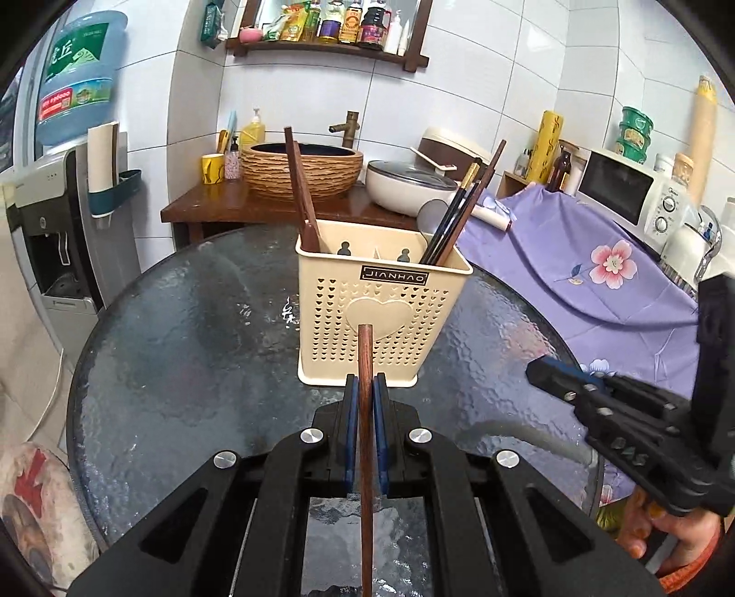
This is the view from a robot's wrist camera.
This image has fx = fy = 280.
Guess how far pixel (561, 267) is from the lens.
70 cm

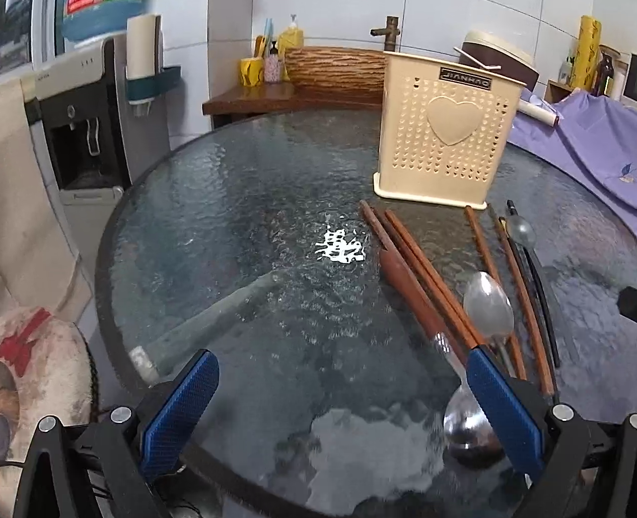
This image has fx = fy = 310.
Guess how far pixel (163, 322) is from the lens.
19 cm

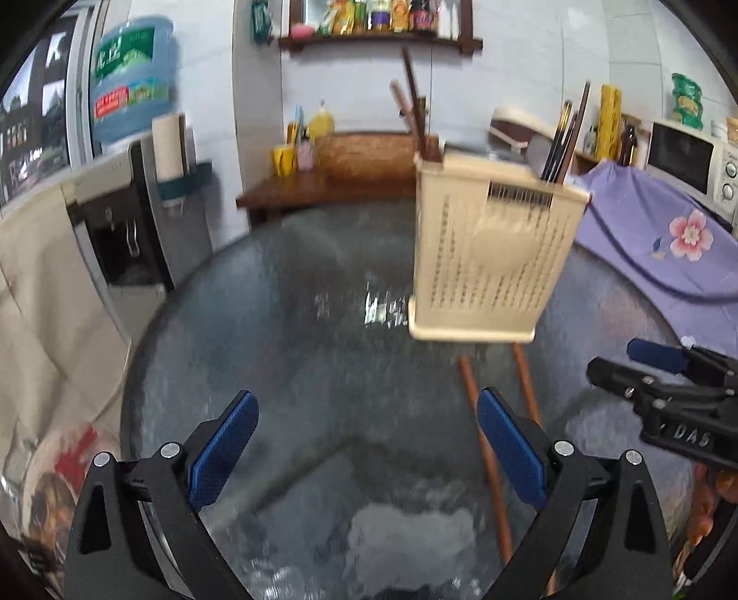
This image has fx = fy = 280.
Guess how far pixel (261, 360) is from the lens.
24 cm

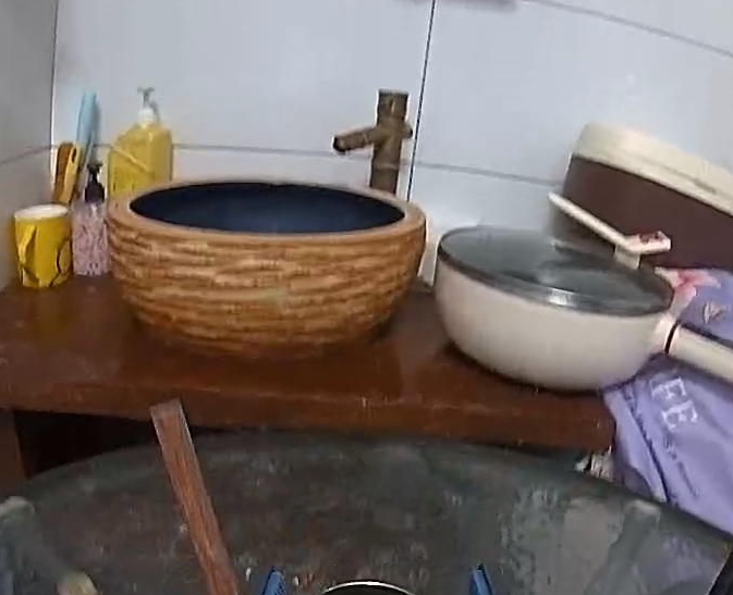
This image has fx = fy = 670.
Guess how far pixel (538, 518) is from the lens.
50 cm

